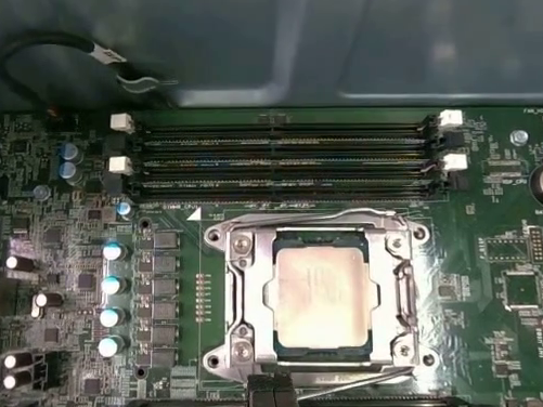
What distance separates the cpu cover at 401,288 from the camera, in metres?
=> about 0.190 metres
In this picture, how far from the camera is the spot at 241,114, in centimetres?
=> about 21.0 centimetres
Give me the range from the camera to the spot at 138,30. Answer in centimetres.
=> about 15.7 centimetres
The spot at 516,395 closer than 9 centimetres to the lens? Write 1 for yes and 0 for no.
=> 0
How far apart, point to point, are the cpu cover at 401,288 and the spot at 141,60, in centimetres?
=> about 14.7 centimetres
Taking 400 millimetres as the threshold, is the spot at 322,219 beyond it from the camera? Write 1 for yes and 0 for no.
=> 0
